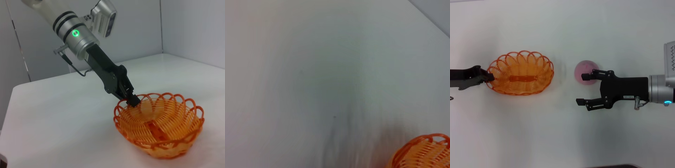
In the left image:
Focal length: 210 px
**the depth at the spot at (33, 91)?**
Looks like 66.2 centimeters.

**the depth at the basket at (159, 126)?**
Looks like 36.5 centimeters.

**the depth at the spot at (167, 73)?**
Looks like 64.7 centimeters.

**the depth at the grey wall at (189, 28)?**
Looks like 72.2 centimeters.

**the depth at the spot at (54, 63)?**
Looks like 109.8 centimeters.

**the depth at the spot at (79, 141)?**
Looks like 37.1 centimeters.

